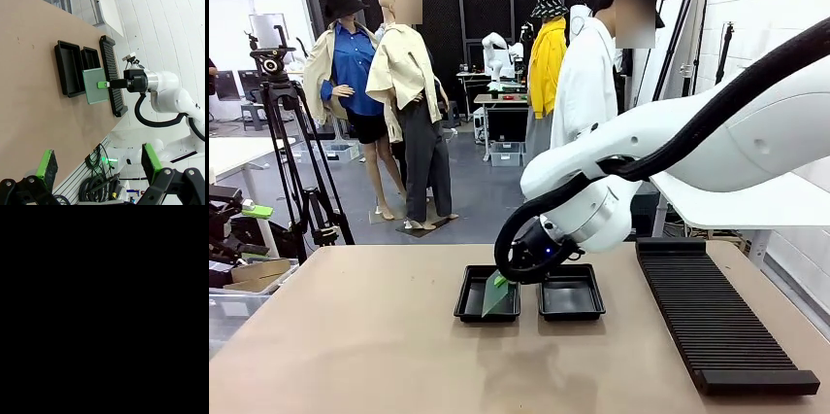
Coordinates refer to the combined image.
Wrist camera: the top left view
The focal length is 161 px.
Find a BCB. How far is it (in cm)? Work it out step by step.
Location: (94, 86)
Edge pixels: (92, 68), (98, 102)
Span in the image = sqrt((98 - 92)^2 + (102 - 68)^2) = 35 px
Real span: about 12.0 cm
Distance from the camera = focal length * real span / span in the image = 161 * 12.0 / 35 = 55.2 cm
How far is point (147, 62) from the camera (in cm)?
194.7
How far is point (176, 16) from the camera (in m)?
1.665
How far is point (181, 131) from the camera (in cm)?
186.9
